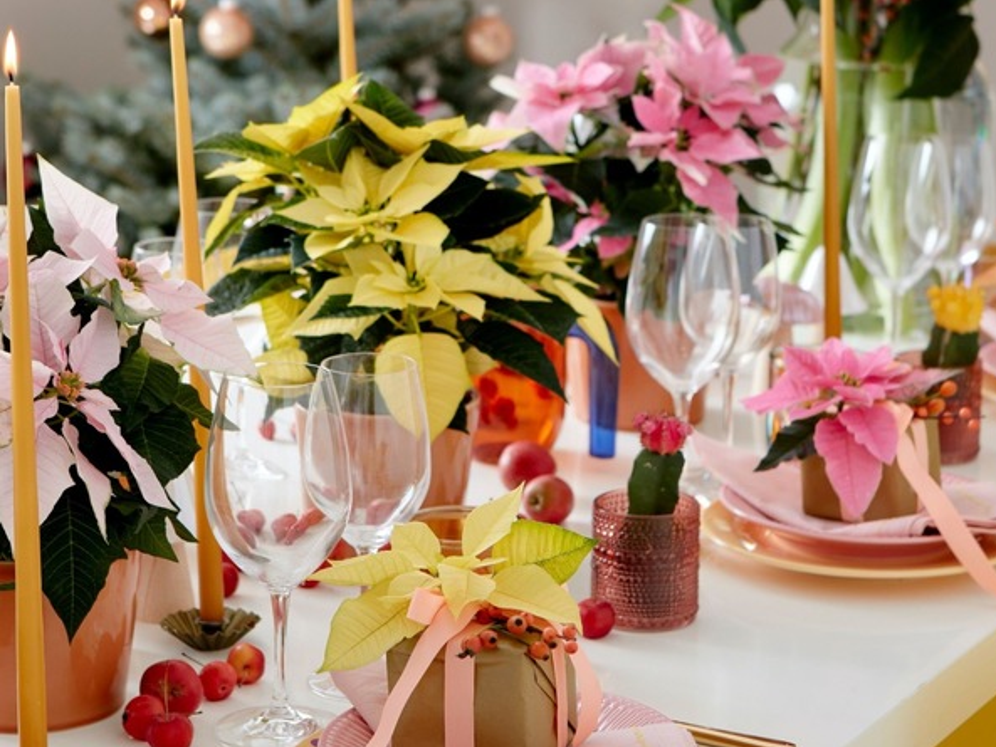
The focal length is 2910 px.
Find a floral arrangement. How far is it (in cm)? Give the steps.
Pixel: (397, 242)
Edge pixels: (199, 148), (608, 343)
Size in the image = √((608 − 199)² + (343 − 148)²) = 453 px
True size ≈ 32.7 cm
Distance = focal length × true size / size in the image = 2910 × 32.7 / 453 = 210.1 cm
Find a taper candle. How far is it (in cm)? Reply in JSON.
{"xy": [195, 276], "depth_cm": 191.0}
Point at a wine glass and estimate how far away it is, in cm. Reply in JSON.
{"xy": [277, 521], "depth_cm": 168.9}
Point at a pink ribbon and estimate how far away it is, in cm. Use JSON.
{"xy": [454, 714], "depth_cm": 160.7}
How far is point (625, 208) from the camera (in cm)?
237.1
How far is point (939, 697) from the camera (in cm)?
188.0
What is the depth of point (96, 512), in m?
1.704
